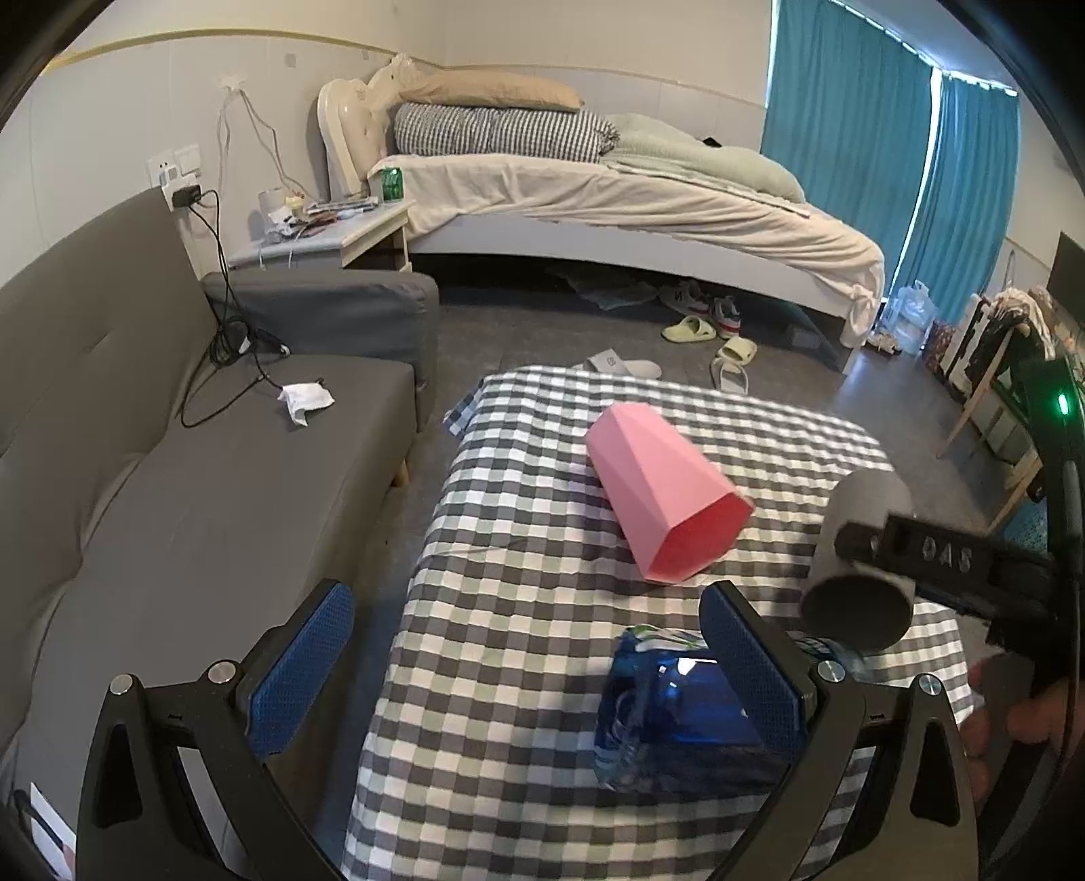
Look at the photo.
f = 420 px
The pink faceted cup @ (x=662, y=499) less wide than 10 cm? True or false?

true

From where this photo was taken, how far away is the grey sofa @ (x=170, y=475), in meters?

0.500 m from the camera.

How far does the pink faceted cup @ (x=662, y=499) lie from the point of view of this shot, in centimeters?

18.8 cm.

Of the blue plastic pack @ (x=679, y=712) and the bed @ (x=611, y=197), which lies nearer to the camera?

That would be the blue plastic pack.

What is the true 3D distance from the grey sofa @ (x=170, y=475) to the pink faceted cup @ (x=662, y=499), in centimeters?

Estimated: 71.9 cm.

